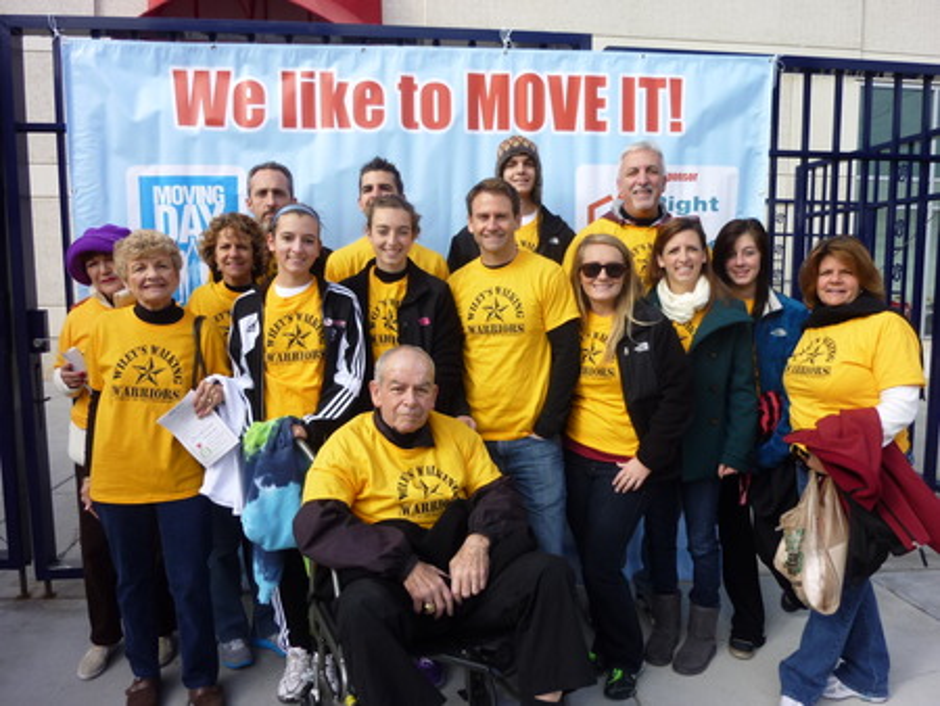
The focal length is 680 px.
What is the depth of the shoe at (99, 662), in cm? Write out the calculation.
Opposite edges: (77, 677), (117, 646)
Real size across the view ≈ 19.0 cm
Apparent size = √((117 − 77)² + (677 − 646)²) = 51 px
Distance from the camera = focal length × real size ÷ apparent size = 680 × 19.0 ÷ 51 = 253.3 cm
